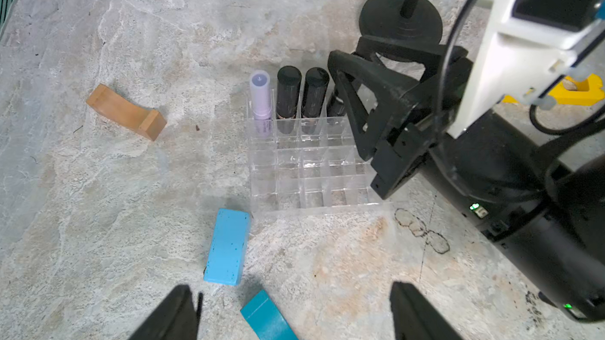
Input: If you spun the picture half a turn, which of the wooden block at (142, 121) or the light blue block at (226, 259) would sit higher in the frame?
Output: the light blue block
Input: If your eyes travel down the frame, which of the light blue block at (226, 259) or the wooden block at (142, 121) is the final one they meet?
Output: the light blue block
